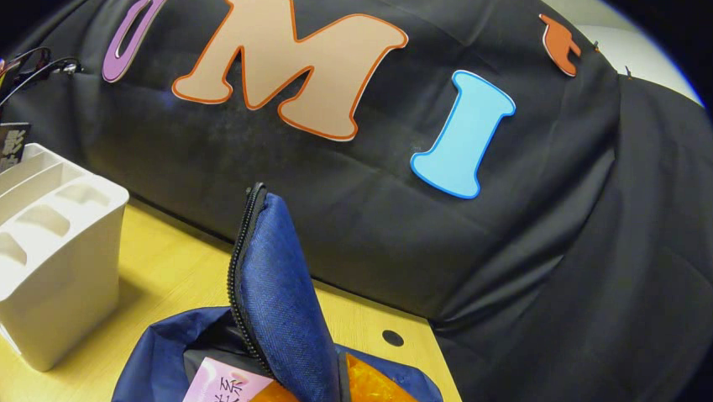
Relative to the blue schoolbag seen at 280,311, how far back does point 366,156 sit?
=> 43.7 cm
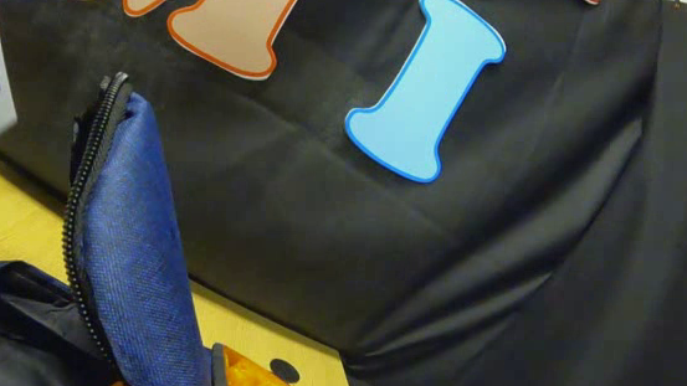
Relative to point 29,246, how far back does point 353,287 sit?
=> 24.3 cm
